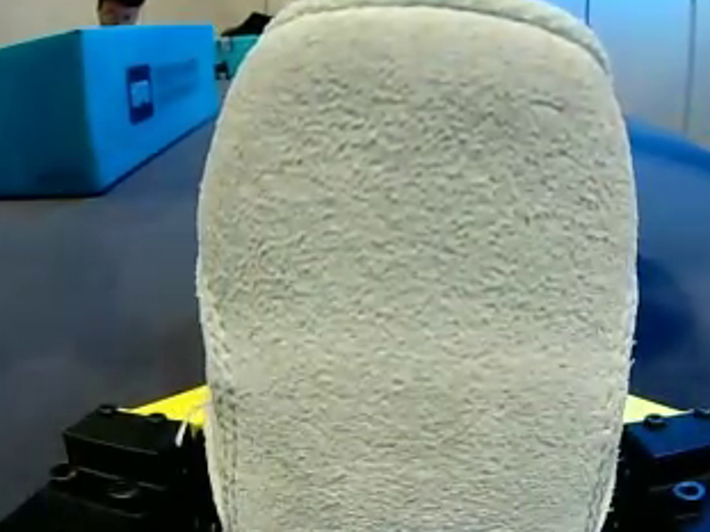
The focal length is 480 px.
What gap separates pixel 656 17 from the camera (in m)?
1.614

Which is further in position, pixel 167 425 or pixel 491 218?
pixel 167 425

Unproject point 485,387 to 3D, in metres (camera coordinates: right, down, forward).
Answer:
(0.015, 0.014, 0.054)

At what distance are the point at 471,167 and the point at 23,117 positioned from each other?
43.5cm

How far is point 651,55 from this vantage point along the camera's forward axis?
1.708 metres

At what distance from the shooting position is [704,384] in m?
0.148

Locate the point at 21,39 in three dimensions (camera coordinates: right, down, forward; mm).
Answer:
(-1683, -1012, 1761)

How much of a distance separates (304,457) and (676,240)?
293mm

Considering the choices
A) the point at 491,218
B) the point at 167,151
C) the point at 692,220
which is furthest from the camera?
the point at 167,151

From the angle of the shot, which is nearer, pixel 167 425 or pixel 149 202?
pixel 167 425

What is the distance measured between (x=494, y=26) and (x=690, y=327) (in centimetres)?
19.7

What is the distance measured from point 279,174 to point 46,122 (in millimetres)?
400

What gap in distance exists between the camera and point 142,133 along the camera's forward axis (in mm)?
448

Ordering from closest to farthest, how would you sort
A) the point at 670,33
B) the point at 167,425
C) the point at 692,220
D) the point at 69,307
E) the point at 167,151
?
the point at 167,425 → the point at 69,307 → the point at 692,220 → the point at 167,151 → the point at 670,33

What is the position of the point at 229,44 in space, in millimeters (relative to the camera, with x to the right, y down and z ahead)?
(-494, -816, 1646)

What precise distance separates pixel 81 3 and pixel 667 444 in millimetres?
2781

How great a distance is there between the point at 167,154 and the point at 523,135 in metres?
0.506

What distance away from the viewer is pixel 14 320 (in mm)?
205

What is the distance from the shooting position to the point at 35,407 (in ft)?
0.505

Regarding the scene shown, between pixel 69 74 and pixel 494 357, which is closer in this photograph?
pixel 494 357

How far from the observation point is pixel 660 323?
0.613 feet

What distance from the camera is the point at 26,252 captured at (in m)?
0.275

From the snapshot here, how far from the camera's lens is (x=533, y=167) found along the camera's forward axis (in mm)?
51
